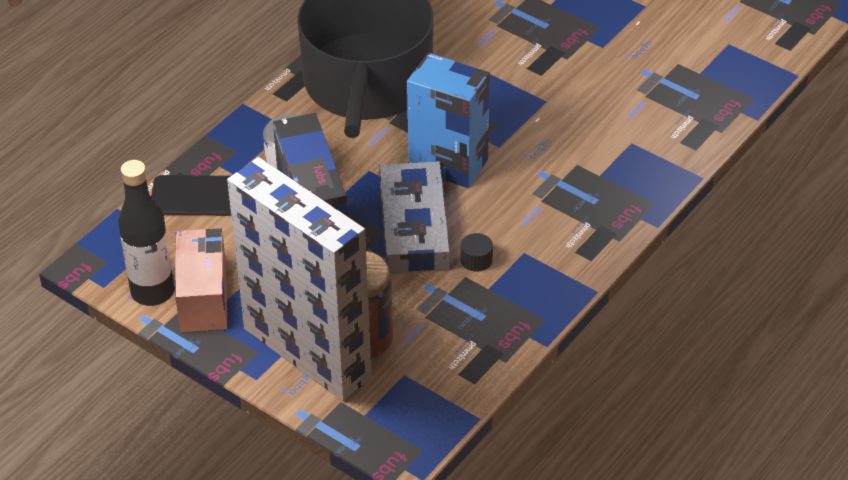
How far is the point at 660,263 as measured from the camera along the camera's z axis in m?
3.74

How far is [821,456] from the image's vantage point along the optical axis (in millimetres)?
3429

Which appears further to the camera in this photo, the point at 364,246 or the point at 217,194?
the point at 217,194

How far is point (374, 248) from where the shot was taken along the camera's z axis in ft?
9.09

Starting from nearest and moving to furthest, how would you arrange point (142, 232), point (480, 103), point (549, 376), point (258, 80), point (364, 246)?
point (364, 246), point (142, 232), point (480, 103), point (549, 376), point (258, 80)

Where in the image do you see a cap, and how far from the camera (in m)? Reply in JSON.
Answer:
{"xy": [476, 252], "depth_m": 2.721}

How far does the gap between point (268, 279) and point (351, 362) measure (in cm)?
14.9

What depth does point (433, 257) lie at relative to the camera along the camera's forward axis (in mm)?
2719

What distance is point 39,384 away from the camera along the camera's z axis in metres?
3.55

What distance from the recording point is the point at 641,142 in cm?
291.1

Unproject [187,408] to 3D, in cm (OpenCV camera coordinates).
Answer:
(-41.5, 29.6, 351.3)

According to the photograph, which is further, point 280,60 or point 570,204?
point 280,60

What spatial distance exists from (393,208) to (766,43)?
686 mm

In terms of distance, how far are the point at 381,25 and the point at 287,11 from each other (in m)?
1.22

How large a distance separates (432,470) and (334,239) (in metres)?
0.33

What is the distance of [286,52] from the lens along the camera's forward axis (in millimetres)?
4163

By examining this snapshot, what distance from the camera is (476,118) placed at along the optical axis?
277.7 centimetres

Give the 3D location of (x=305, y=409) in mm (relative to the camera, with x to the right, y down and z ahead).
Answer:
(-153, 218, 2575)
